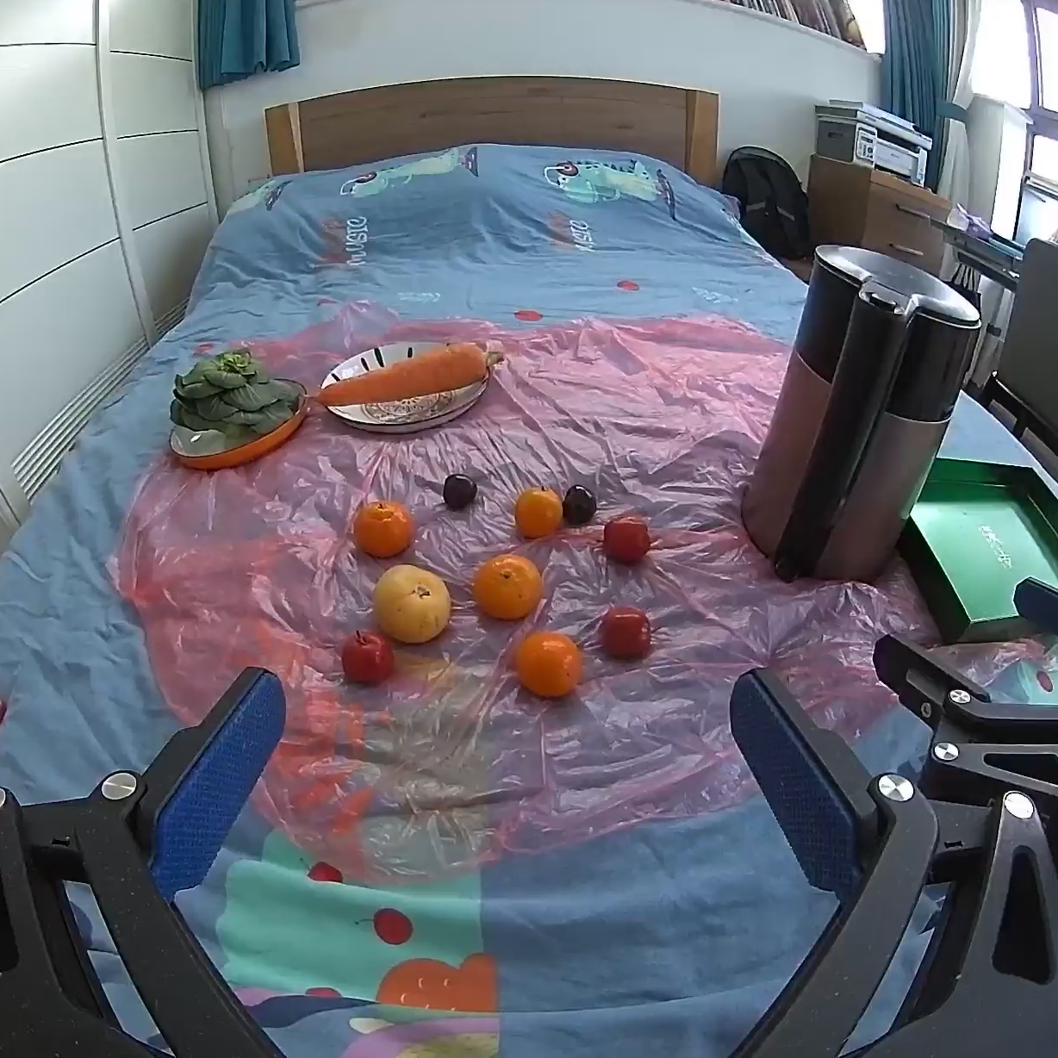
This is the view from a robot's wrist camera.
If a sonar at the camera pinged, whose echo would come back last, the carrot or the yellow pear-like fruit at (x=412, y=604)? the carrot
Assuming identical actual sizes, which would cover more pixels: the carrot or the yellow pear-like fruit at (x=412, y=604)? the yellow pear-like fruit
